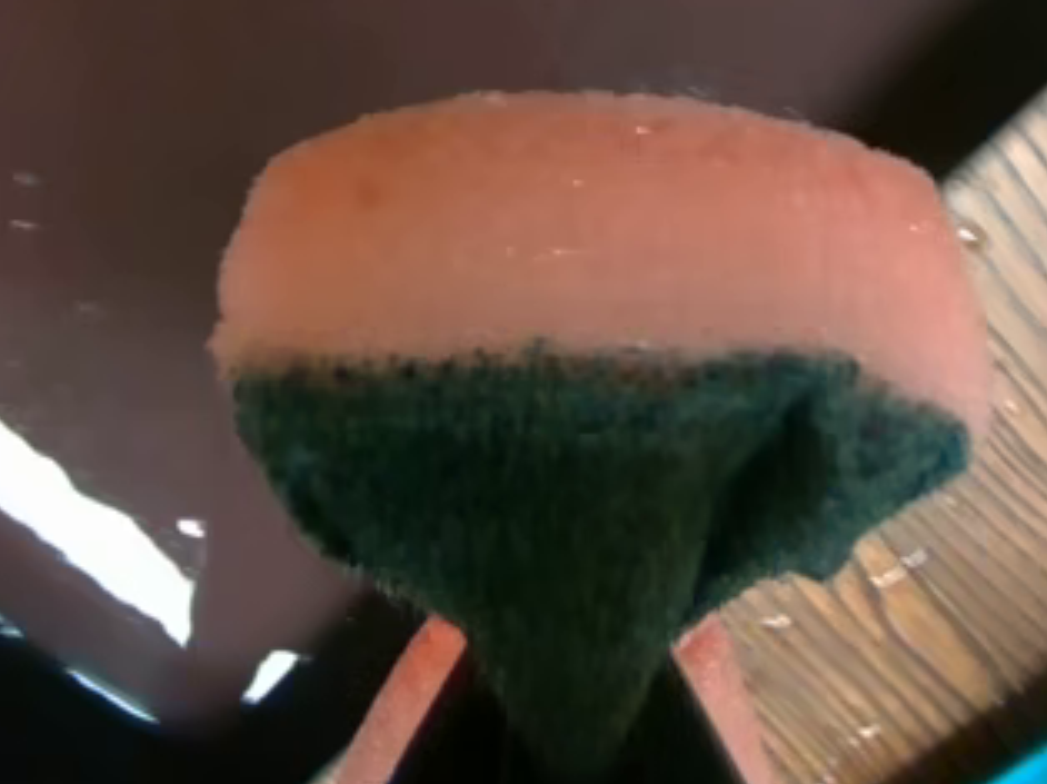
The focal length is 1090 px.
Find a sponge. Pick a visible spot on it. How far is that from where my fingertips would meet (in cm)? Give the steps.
Where the fingertips would meet: at (553, 674), depth ≈ 9.5 cm
Sponge: at (601, 335), depth ≈ 6.7 cm
Forward = object depth − fingertip depth = 6.7 − 9.5 = -2.8 cm
Right of the fingertips ≈ 0.3 cm
Down from the fingertips ≈ -3.1 cm
Distance = √(forward² + right² + down²) = √((-2.8)² + 0.3² + (-3.1)²) = 4.2 cm
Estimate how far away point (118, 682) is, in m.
0.247
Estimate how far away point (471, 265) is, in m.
0.070
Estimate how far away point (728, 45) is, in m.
0.213
